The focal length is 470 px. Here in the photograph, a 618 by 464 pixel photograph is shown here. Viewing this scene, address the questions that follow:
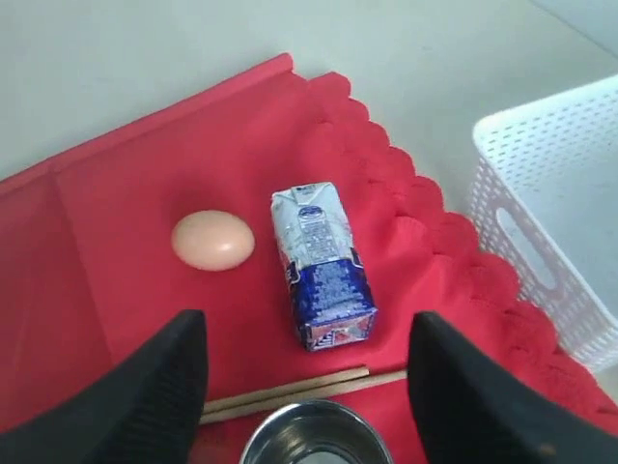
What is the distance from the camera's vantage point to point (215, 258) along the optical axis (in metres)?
0.324

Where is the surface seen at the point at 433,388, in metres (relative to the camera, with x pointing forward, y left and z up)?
(0.101, -0.027, -0.037)

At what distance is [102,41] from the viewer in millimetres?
532

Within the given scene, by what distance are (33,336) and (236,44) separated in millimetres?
332

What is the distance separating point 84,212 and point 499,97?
36.7 centimetres

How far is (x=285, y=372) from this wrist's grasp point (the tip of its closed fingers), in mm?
193

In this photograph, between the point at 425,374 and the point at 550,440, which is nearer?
the point at 550,440

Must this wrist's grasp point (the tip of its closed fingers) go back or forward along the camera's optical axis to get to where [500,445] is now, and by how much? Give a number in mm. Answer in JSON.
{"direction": "back", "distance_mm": 50}

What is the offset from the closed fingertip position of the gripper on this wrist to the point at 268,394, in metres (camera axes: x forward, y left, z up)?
(0.172, 0.023, -0.080)

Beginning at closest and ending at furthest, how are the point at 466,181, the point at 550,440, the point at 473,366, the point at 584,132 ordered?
the point at 550,440 < the point at 473,366 < the point at 584,132 < the point at 466,181

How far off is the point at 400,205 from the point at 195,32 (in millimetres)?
319

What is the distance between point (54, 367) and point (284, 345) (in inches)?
5.96

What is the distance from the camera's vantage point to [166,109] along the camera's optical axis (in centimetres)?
44.2

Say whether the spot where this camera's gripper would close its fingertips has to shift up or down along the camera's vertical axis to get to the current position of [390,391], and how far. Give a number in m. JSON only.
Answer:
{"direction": "down", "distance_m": 0.076}

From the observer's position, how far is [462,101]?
426 mm

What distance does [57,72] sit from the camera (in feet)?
1.672

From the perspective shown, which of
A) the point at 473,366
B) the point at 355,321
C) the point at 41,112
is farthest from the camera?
the point at 41,112

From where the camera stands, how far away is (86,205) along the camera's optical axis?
0.389 metres

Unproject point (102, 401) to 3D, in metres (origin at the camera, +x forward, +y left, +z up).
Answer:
(0.076, 0.032, -0.030)

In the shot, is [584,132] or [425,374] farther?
[584,132]

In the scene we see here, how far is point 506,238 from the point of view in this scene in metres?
0.299

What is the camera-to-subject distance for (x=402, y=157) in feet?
1.208

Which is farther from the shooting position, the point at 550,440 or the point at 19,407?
the point at 19,407

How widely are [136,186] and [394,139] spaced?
22.0cm

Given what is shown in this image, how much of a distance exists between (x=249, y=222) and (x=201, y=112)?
0.135m

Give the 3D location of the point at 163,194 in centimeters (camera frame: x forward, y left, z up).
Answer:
(38.8, 11.6, 1.4)

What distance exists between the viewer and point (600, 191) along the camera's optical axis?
355mm
